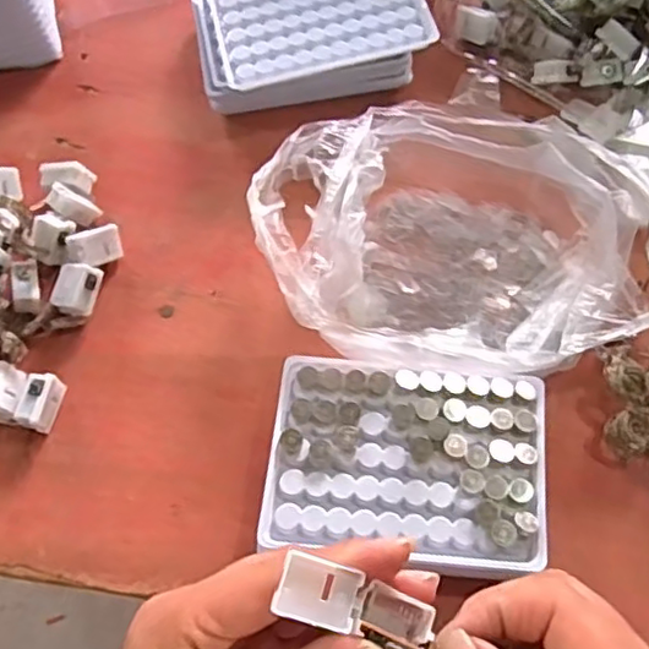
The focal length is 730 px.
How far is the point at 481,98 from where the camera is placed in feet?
1.286

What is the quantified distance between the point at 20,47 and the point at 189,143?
12.9 cm

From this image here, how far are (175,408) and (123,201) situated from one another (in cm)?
13.9

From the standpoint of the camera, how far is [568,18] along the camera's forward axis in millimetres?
455

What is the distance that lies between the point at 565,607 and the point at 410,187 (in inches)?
10.98

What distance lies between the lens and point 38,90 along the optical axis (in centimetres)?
49.4

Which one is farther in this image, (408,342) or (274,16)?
(274,16)

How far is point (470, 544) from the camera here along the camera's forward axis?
1.066 ft

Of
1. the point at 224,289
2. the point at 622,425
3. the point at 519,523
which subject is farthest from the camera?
the point at 224,289

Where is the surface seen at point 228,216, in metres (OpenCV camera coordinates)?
(-0.056, -0.064, 0.440)

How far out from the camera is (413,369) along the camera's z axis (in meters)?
0.364

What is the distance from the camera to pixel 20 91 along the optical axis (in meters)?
0.495

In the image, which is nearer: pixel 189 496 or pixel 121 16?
pixel 189 496

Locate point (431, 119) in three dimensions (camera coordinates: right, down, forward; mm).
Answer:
(60, -115, 406)

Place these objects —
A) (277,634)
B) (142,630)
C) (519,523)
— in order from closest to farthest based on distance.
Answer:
(142,630) < (277,634) < (519,523)

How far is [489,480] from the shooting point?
33.2 cm

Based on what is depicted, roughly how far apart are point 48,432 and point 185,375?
0.074 meters

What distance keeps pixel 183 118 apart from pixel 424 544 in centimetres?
30.9

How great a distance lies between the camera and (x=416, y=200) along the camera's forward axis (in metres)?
0.436

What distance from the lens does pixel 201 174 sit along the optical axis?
1.497 feet

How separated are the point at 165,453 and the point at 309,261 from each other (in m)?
0.122

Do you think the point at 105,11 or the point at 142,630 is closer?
the point at 142,630

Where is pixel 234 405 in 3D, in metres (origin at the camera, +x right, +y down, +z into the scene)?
(-0.047, 0.043, 0.391)
